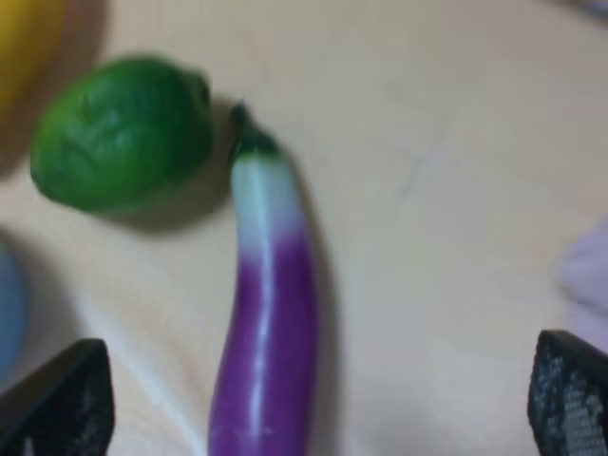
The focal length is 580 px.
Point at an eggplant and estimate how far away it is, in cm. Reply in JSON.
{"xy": [261, 314], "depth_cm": 24.8}
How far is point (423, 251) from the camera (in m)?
0.298
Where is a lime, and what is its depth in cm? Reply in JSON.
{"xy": [122, 131], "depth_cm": 23.7}
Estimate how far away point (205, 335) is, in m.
0.297
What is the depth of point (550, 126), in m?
0.299
